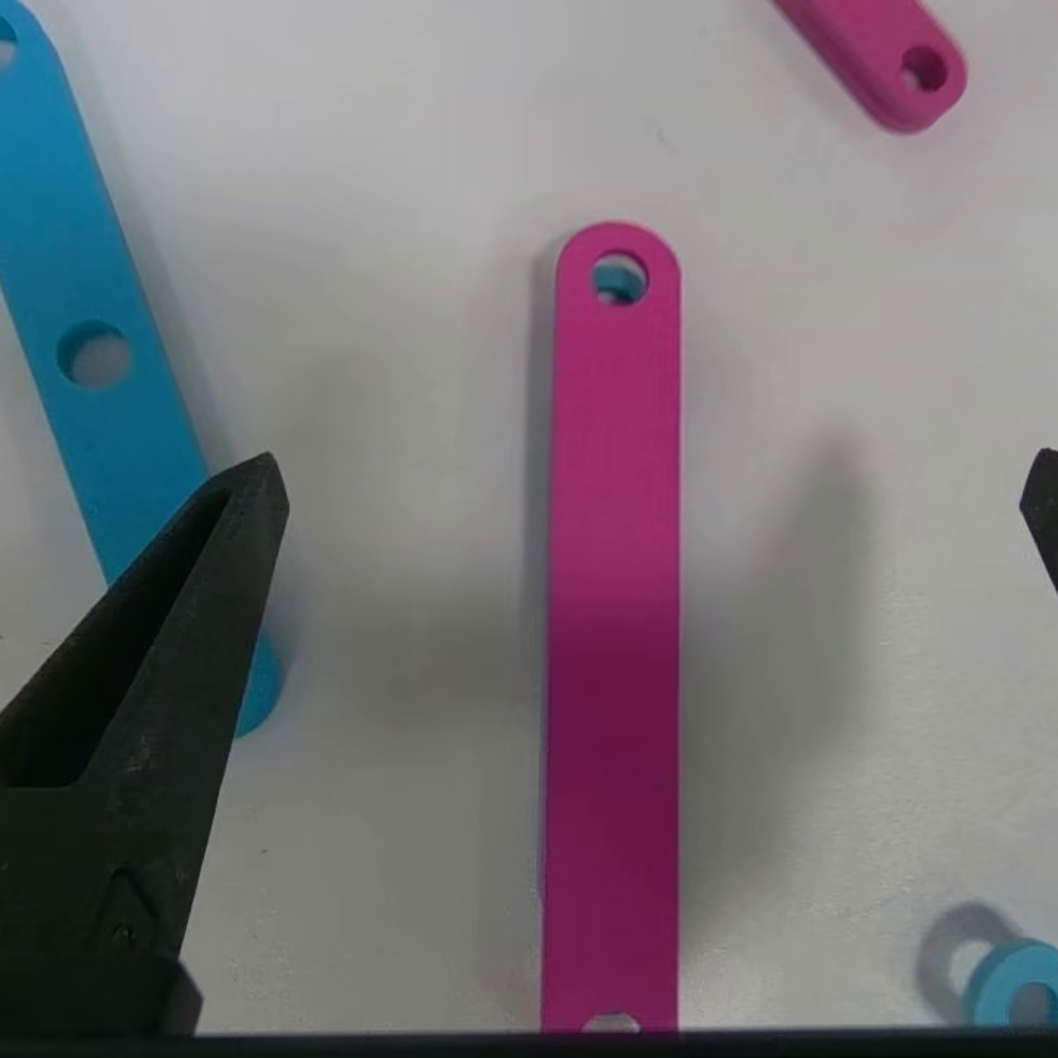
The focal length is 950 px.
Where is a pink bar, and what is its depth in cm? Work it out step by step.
Location: (614, 592)
Opposite edges: (548, 627), (679, 627)
Span in pixels = 679 - 548 = 131 px
Real span ≈ 2.0 cm
Distance = focal length · real span / span in pixels = 950 · 2.0 / 131 = 14.5 cm
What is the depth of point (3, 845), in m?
0.069
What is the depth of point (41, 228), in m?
0.142
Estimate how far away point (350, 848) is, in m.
0.143
